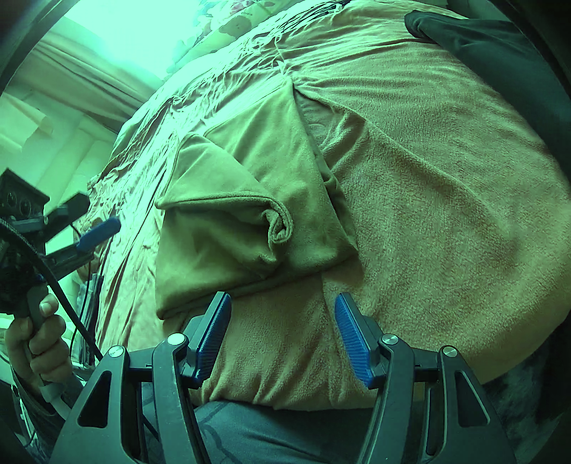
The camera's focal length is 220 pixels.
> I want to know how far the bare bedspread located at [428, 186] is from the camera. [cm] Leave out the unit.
12.4
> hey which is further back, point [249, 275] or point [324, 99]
point [324, 99]
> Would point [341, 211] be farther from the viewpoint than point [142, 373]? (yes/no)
yes
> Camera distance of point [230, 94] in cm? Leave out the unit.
42.4
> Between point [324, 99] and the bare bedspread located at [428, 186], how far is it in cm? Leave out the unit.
15.6
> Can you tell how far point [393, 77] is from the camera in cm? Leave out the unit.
17.3
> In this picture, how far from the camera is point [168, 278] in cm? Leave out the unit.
20.4
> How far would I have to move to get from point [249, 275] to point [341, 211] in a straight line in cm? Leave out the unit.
8.0
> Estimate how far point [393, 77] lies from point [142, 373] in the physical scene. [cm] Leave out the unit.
29.6
